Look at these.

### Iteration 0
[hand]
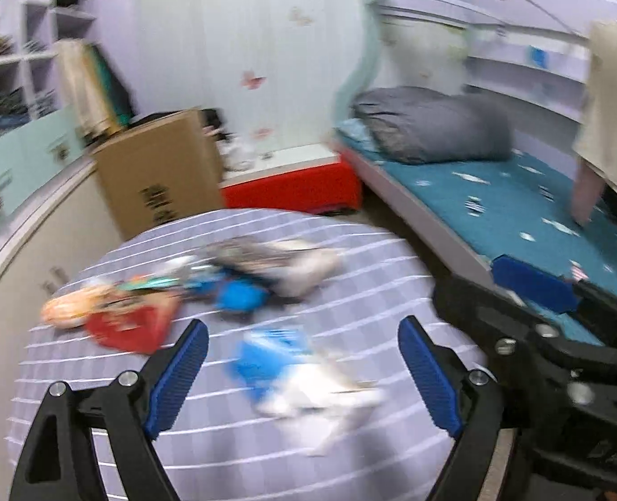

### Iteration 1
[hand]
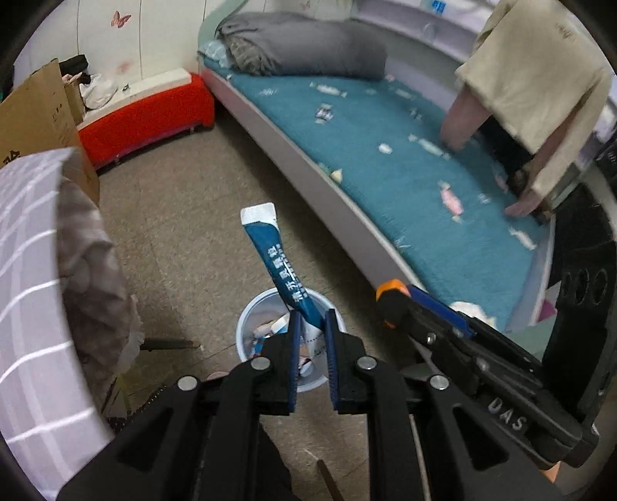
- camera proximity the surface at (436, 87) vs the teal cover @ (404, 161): The teal cover @ (404, 161).
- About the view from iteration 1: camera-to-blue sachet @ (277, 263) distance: 12.5 cm.
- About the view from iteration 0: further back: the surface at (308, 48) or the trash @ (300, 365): The surface at (308, 48).
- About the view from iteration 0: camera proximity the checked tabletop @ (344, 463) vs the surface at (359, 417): The checked tabletop @ (344, 463).
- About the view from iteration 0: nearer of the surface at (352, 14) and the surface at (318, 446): The surface at (318, 446).
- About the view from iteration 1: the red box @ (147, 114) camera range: 85.4 cm.
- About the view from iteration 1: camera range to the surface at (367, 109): 81.9 cm.
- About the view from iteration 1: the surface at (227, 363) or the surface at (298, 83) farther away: The surface at (298, 83).
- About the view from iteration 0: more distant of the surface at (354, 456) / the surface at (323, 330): The surface at (323, 330).
